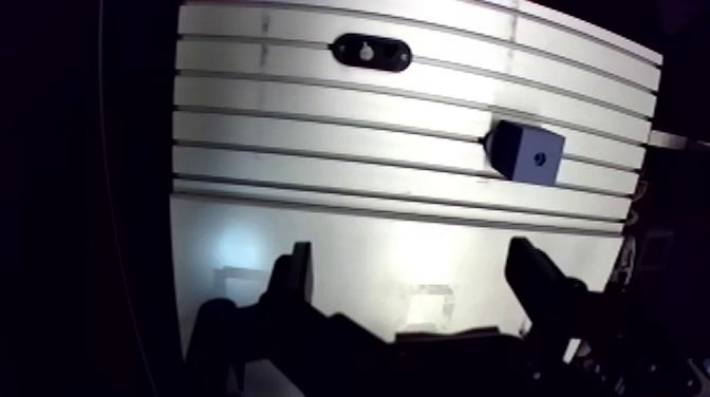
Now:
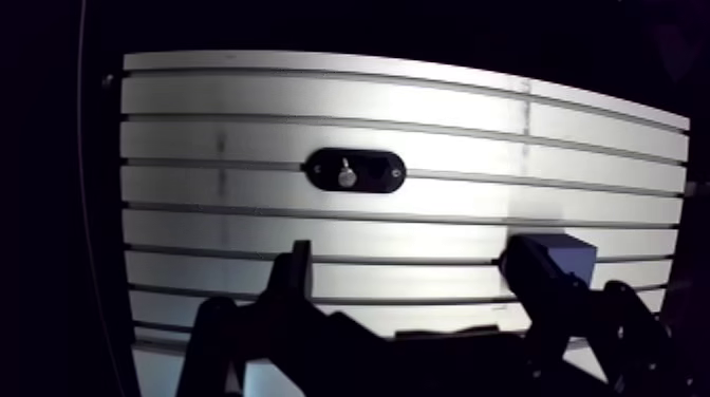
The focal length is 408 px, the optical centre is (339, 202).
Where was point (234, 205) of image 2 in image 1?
[272, 73]
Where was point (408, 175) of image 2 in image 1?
[414, 60]
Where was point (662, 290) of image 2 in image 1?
[629, 200]
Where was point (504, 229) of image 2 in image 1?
[489, 114]
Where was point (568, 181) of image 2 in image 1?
[546, 84]
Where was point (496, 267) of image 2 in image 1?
[481, 145]
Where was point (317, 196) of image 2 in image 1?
[339, 70]
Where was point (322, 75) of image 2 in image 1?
out of view
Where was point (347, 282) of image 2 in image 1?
[358, 142]
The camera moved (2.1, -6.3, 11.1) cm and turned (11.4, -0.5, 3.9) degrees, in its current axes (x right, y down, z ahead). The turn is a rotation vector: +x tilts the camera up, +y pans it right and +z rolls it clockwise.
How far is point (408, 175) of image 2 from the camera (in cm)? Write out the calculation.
Match in image 1: (414, 60)
Lens distortion: too large to triangulate
Depth ≈ 44.2 cm
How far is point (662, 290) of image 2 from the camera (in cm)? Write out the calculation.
Match in image 1: (629, 200)
Lens distortion: too large to triangulate
Depth ≈ 49.6 cm
